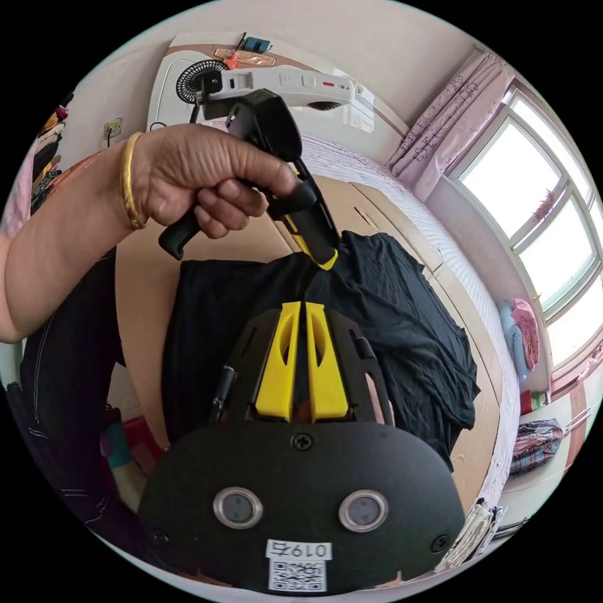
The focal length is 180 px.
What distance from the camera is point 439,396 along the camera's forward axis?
328 mm

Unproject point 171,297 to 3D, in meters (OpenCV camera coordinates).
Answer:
(-0.208, -0.015, 0.234)

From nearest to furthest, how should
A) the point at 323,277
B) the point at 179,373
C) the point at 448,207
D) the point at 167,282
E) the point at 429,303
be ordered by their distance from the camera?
the point at 179,373
the point at 167,282
the point at 323,277
the point at 429,303
the point at 448,207

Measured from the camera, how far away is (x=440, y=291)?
0.665m

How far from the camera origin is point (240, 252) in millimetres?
324

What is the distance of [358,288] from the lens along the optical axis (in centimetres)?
37.3

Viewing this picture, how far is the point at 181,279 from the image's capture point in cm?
24.1

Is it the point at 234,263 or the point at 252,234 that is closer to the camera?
the point at 234,263

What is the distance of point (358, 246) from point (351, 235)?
1.51 inches

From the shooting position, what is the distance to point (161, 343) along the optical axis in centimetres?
20.1

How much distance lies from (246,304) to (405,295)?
448 millimetres

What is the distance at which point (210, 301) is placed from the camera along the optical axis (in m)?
0.247

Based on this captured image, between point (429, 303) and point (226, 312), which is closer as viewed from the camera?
point (226, 312)

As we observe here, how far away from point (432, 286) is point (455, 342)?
26.4 centimetres

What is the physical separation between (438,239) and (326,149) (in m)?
1.254

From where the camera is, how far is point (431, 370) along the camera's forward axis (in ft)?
1.191

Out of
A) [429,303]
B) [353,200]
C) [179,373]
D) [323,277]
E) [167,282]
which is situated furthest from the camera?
[353,200]

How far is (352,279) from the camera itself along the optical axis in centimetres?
40.2

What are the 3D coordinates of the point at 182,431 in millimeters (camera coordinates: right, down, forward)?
(-151, 156, 158)

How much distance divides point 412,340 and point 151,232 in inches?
24.86

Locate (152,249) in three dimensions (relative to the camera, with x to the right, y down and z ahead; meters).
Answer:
(-0.284, -0.108, 0.251)

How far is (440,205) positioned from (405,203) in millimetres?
1108
